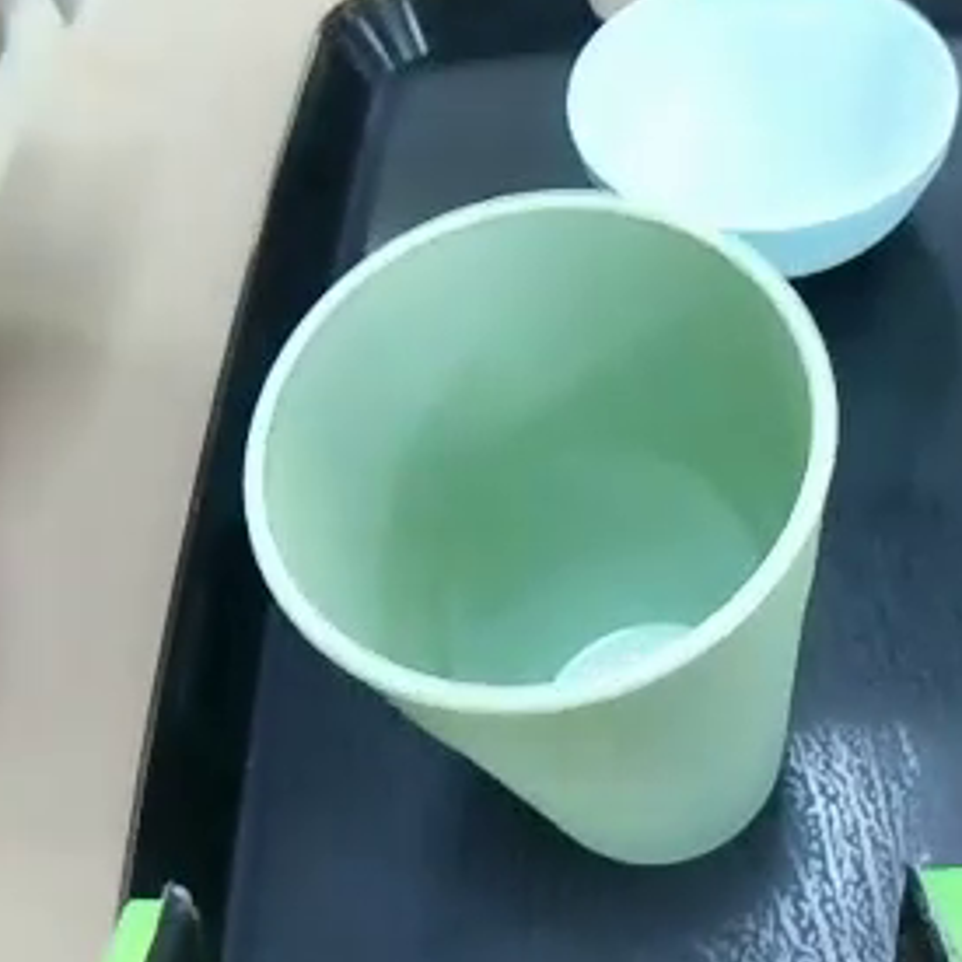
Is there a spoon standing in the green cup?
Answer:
No, there is no spoon in the green cup.
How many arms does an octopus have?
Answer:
An octopus has eight arms.
how wide would u say the pale green cup located at (547,512) is
(Unit: centimeters)
Answer:
8.5 cm
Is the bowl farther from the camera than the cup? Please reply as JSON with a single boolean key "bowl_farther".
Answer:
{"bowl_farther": true}
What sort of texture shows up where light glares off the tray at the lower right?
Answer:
A streaky, wood-grain-like texture
